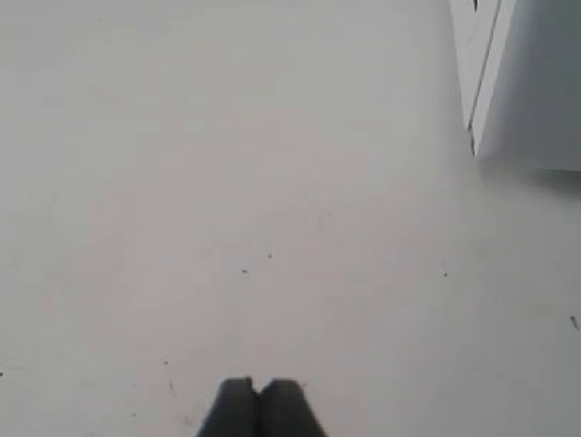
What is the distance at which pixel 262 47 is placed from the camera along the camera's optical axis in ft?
1.570

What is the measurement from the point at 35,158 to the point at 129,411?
0.174m

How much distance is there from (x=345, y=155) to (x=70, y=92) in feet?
0.567

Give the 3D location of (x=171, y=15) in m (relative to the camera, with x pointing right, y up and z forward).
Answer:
(-0.085, 0.144, 0.511)

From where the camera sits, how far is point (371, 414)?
0.265 meters

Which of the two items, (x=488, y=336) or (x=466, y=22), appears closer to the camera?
(x=488, y=336)

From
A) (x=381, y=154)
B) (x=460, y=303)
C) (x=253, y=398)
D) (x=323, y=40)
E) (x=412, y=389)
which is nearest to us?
(x=253, y=398)

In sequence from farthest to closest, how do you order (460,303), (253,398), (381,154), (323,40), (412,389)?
(323,40) → (381,154) → (460,303) → (412,389) → (253,398)

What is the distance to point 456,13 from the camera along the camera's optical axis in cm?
44.9

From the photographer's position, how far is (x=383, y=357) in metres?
0.286

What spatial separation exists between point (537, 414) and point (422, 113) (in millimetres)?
203

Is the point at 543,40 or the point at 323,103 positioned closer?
the point at 543,40

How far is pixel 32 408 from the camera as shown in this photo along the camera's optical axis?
261 millimetres

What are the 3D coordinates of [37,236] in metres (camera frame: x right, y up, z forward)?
(-0.119, -0.008, 0.333)

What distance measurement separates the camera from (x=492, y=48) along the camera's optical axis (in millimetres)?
330

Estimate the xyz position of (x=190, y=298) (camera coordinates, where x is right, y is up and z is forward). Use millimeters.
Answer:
(-43, -35, 306)

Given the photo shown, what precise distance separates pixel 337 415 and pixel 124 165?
18.4cm

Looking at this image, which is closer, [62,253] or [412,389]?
[412,389]

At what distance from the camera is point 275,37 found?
489mm

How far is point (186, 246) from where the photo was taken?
331mm

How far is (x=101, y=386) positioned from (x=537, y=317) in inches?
7.09

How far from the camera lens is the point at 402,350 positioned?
0.289 m

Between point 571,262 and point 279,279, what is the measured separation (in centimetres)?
13.2
